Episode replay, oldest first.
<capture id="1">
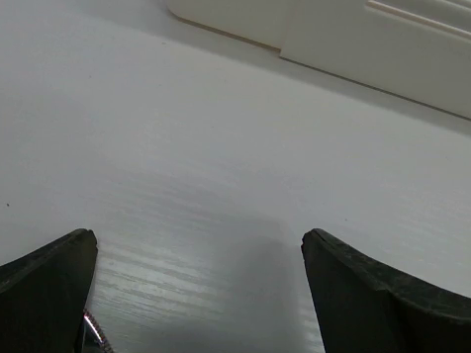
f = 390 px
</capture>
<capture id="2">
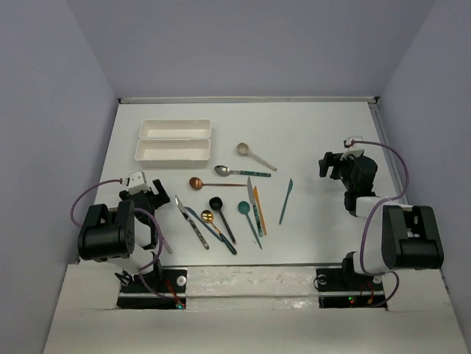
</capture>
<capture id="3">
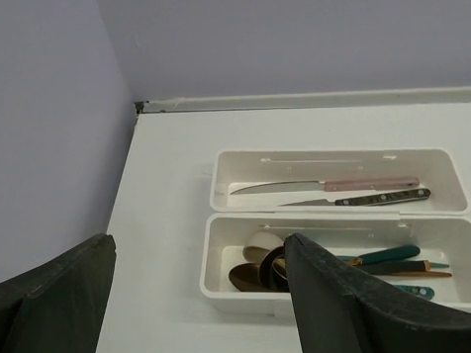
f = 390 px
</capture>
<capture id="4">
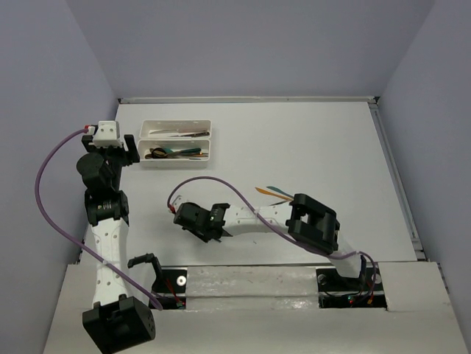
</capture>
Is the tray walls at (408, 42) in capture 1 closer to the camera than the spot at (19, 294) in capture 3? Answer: No
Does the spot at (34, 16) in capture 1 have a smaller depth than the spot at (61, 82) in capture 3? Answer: Yes
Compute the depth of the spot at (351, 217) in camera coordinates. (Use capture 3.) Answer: 40.6 cm
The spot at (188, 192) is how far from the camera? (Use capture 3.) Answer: 52.3 cm
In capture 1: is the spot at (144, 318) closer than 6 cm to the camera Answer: No
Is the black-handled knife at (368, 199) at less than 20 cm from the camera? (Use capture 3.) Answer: No
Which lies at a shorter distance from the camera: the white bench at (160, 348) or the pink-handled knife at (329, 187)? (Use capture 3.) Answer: The white bench
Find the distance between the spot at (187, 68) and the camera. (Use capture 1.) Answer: 18.7 cm
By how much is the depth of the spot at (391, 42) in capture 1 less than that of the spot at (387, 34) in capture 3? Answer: 41.1 cm
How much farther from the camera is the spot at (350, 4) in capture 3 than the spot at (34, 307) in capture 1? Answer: 45.1 cm
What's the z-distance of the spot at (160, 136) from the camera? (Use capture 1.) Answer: 17.1 cm
